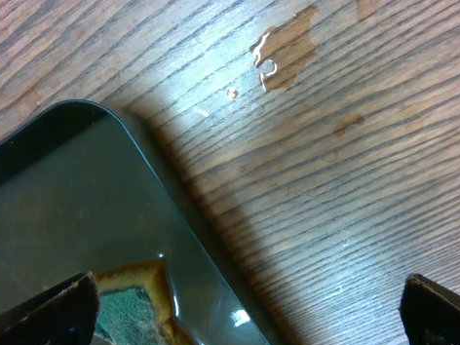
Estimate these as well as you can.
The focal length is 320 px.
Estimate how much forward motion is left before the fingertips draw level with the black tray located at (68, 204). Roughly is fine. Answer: About 10 centimeters, forward only.
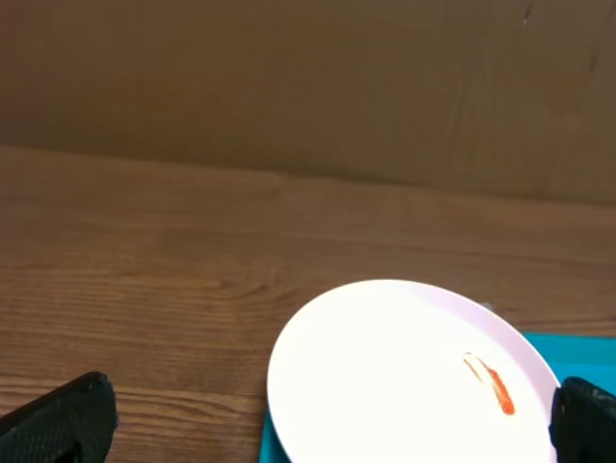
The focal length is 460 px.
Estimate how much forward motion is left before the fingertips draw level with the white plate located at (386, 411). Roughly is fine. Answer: About 14 centimeters, forward only.
